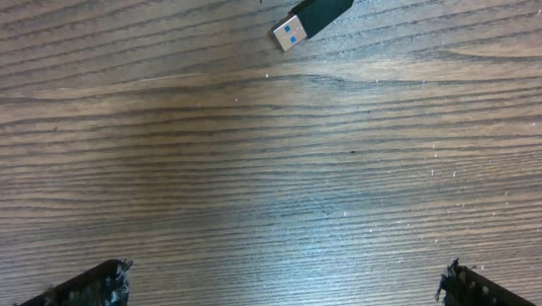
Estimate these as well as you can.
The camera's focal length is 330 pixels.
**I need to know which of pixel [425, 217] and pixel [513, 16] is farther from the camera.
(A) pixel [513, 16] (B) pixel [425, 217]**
(B) pixel [425, 217]

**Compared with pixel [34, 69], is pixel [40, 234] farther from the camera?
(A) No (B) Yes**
(B) Yes

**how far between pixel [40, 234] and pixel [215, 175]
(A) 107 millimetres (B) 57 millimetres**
(A) 107 millimetres

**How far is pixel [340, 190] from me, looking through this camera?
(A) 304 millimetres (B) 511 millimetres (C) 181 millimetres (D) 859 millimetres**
(C) 181 millimetres

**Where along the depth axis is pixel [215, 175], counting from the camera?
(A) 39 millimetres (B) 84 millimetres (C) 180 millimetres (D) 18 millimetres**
(C) 180 millimetres

